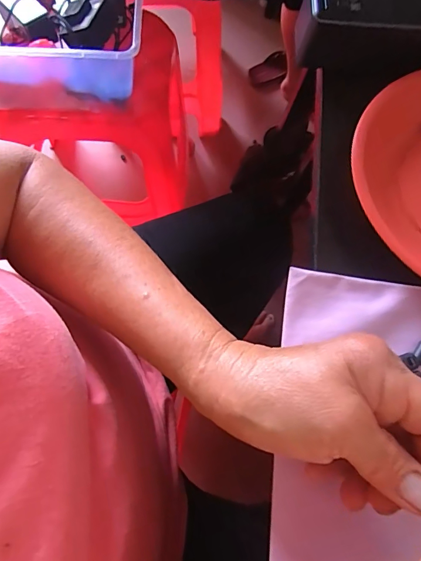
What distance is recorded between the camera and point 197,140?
1.173 meters

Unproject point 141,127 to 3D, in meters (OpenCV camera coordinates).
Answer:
(-0.125, -0.271, 0.676)

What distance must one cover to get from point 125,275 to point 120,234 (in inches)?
1.45

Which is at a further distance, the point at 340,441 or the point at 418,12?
the point at 418,12

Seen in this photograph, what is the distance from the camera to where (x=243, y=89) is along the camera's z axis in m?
1.275

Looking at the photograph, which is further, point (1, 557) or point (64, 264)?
point (64, 264)

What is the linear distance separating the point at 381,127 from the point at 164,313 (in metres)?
0.224

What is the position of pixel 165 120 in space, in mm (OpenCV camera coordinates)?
(-82, -282, 674)

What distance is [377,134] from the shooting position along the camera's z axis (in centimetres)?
31.0

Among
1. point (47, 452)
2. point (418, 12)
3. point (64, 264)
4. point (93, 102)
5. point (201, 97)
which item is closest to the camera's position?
point (47, 452)

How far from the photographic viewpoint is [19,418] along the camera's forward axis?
18.2 centimetres

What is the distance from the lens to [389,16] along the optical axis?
0.294 metres

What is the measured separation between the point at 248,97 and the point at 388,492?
128.1cm

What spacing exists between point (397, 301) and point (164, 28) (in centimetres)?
63.3

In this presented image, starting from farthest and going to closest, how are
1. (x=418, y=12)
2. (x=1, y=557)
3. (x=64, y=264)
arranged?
1. (x=418, y=12)
2. (x=64, y=264)
3. (x=1, y=557)

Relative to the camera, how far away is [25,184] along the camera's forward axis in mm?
267

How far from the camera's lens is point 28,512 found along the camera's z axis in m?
0.177

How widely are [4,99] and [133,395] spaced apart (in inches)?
21.19

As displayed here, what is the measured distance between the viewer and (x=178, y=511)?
0.396m

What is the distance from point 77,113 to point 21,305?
53.7 centimetres

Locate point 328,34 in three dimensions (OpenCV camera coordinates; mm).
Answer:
(93, -197, 313)

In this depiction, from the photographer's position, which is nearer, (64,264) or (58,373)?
(58,373)

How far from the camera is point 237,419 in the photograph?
201 mm
